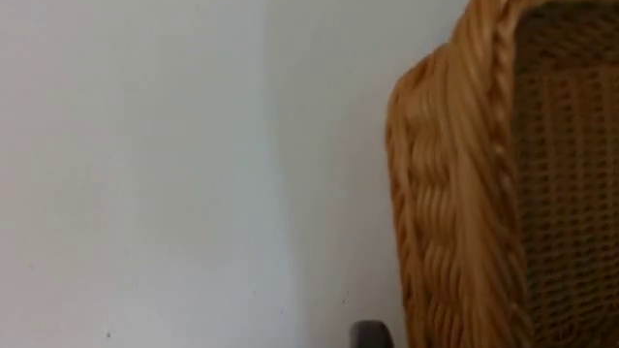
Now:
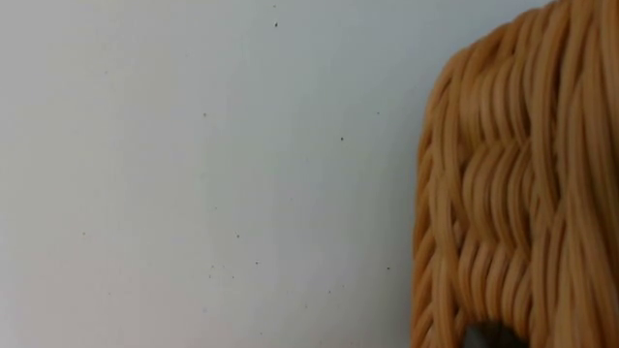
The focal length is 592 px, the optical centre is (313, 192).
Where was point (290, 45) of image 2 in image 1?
out of view
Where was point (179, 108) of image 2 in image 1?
out of view
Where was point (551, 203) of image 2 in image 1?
moved
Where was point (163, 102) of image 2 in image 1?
out of view
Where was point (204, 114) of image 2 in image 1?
out of view
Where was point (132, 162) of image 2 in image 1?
out of view
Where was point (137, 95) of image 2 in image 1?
out of view
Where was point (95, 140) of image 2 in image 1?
out of view
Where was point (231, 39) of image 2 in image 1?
out of view
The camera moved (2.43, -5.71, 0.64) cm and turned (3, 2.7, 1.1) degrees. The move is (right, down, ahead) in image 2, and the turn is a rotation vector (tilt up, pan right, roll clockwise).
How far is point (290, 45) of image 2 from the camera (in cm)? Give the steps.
Match in image 1: out of view, so can't triangulate
Depth by eye ≈ 21.5 cm
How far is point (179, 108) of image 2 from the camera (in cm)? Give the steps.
Match in image 1: out of view, so can't triangulate
Depth by eye ≈ 19.1 cm
